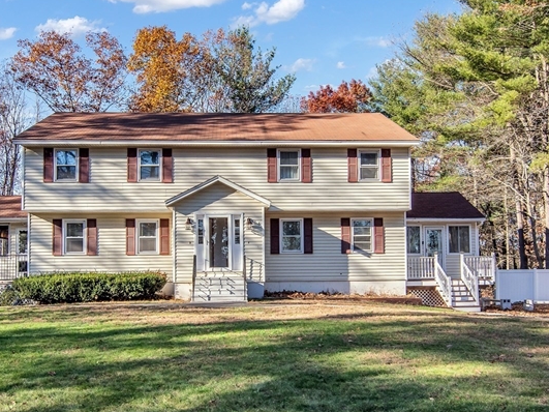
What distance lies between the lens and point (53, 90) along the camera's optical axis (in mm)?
31628

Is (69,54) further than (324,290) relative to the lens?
Yes

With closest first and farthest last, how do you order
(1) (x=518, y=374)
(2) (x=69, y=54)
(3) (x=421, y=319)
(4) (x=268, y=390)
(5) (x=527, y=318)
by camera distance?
1. (4) (x=268, y=390)
2. (1) (x=518, y=374)
3. (3) (x=421, y=319)
4. (5) (x=527, y=318)
5. (2) (x=69, y=54)

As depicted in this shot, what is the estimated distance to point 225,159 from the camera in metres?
19.8

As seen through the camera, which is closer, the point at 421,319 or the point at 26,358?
the point at 26,358

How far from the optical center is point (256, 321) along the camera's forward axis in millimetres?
11229

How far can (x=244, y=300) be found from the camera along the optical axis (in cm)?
1708

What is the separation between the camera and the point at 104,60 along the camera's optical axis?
103ft

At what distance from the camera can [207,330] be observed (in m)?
9.85

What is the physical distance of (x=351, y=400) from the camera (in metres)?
5.40

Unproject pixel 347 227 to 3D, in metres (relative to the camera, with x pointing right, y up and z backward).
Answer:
(2.70, -0.82, -19.96)

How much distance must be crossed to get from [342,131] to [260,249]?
5.76m

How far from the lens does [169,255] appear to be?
1916 centimetres

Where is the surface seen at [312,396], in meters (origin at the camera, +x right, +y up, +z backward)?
(0.40, -2.01, -5.51)

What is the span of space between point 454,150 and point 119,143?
1651 cm

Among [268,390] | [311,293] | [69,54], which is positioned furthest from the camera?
[69,54]

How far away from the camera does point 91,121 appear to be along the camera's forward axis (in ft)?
70.0

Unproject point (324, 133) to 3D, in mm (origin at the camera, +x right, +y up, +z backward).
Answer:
(1837, 2689, -20498)

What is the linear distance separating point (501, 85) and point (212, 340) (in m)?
19.1

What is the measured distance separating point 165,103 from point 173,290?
638 inches

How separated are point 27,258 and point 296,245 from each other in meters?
10.1

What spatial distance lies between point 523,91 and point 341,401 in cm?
2094

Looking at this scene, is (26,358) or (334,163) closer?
(26,358)
